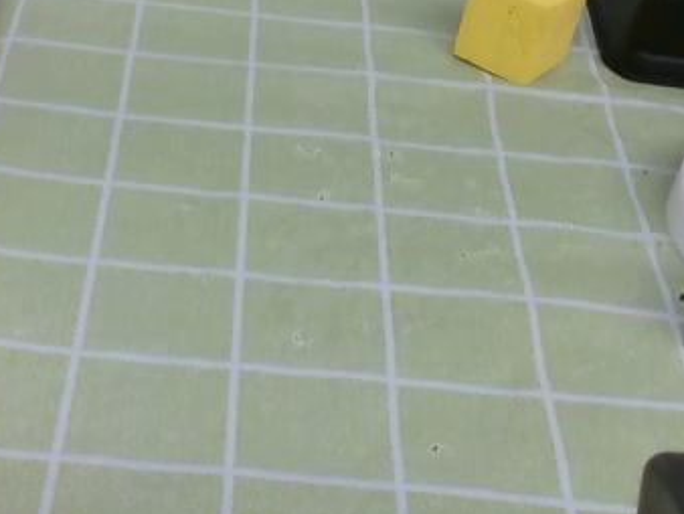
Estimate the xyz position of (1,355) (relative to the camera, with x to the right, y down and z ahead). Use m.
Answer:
(-0.101, 0.029, 0.359)

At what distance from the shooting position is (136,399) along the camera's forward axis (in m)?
0.35

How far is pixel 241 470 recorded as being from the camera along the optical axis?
13.44 inches

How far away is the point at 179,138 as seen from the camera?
1.496 feet

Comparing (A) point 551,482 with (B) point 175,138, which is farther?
(B) point 175,138

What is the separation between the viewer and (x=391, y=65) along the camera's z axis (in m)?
0.52

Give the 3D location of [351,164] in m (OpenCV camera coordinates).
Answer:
(0.003, -0.035, 0.459)

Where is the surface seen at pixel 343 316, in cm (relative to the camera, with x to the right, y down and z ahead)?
(0.0, 1.9, 39.6)

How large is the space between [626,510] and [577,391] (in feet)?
0.15

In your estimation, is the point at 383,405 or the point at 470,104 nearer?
the point at 383,405

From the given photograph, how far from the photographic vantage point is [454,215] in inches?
17.51

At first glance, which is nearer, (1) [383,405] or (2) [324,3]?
(1) [383,405]

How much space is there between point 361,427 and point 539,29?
22.1cm

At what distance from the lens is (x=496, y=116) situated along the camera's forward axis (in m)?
0.50

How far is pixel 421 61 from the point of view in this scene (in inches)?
20.69

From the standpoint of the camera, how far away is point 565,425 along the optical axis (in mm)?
375

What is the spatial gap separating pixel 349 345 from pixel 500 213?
9.6 cm

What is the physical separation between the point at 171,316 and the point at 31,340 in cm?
4.4

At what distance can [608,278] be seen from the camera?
0.43 metres

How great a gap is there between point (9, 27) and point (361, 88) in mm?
148

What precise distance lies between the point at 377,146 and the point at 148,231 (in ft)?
0.34
